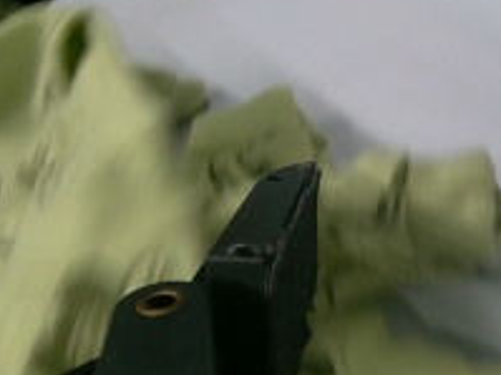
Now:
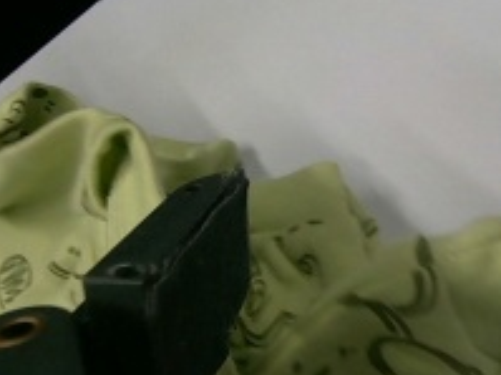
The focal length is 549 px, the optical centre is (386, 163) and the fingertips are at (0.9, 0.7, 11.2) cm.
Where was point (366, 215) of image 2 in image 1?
[316, 132]
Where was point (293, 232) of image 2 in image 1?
[250, 149]
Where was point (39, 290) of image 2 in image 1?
[8, 199]
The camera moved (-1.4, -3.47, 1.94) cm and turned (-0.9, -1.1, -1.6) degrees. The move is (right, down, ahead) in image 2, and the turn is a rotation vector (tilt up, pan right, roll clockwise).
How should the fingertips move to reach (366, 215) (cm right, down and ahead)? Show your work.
Match in image 1: (316, 132)
Lens distortion: small
Corrected for the turn = (316, 132) rotated by (0.9, 1.1, 1.6) degrees = (328, 122)
Shift in y = 122 − 215 = -93 px
Pixels from centre = 122 − 163 = -41 px
Depth = (focal length × move down − pixels from centre × move ahead) ÷ shift = (549 × (-3.47) − (-41) × 1.94) ÷ (-93) = (-1905.03 − (-79.54)) ÷ (-93) = -1825.49 ÷ (-93) = 19.6 cm
Right of the camera = (x − centre x) × depth ÷ focal length = (366 − 386) × 19.6 ÷ 549 = -0.7 cm
Down from the camera = (y − centre y) × depth ÷ focal length = (215 − 163) × 19.6 ÷ 549 = 1.9 cm
From the fingertips = (right, down, depth) − fingertips = (-0.7, 1.9, 19.6) − (0.9, 0.7, 11.2) = (-1.6, 1.2, 8.4) cm
Between the fingers? no
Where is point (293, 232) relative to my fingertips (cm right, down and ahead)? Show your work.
Match in image 1: (250, 149)
Lens distortion: small
Corrected for the turn = (250, 149) rotated by (0.9, 1.1, 1.6) degrees = (262, 137)
Shift in y = 137 − 232 = -95 px
Pixels from centre = 137 − 163 = -26 px
Depth = (focal length × move down − pixels from centre × move ahead) ÷ shift = (549 × (-3.47) − (-26) × 1.94) ÷ (-95) = (-1905.03 − (-50.44)) ÷ (-95) = -1854.59 ÷ (-95) = 19.5 cm
Right of the camera = (x − centre x) × depth ÷ focal length = (293 − 386) × 19.5 ÷ 549 = -3.3 cm
Down from the camera = (y − centre y) × depth ÷ focal length = (232 − 163) × 19.5 ÷ 549 = 2.5 cm
From the fingertips = (right, down, depth) − fingertips = (-3.3, 2.5, 19.5) − (0.9, 0.7, 11.2) = (-4.2, 1.8, 8.3) cm
Between the fingers? no
